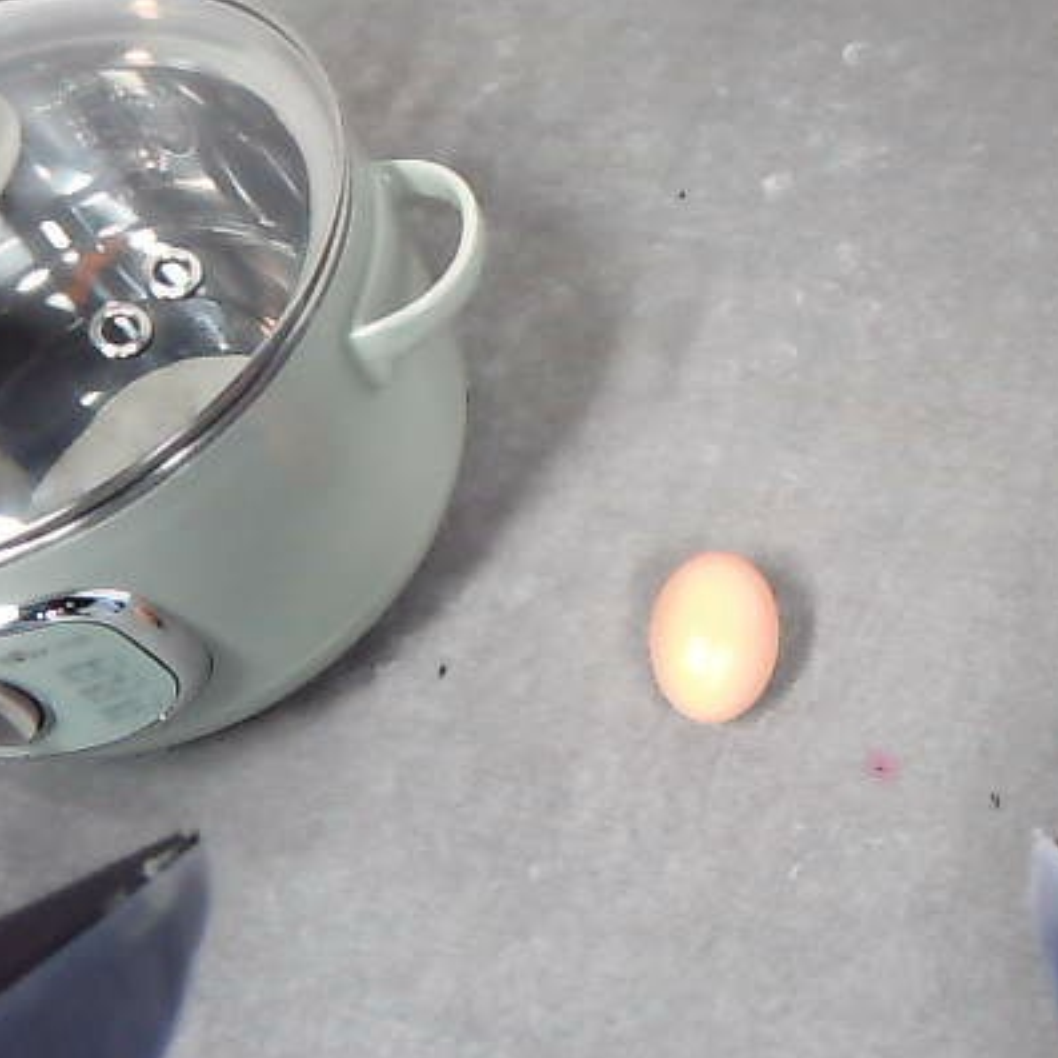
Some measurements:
A list of the two items meant to run from left to right was accidentally written right to left. Which item heads that mistaken list, the egg @ (718,616) or the lid? Answer in JSON.
=> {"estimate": "the egg"}
If the egg @ (718,616) and the lid traded places, would the lid end up to the left or right of the egg @ (718,616)? Answer in JSON.
=> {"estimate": "right"}
If this image loads line by line from the bottom up, which of the egg @ (718,616) or the lid appears on screen first? Answer in JSON.
=> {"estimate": "the egg"}
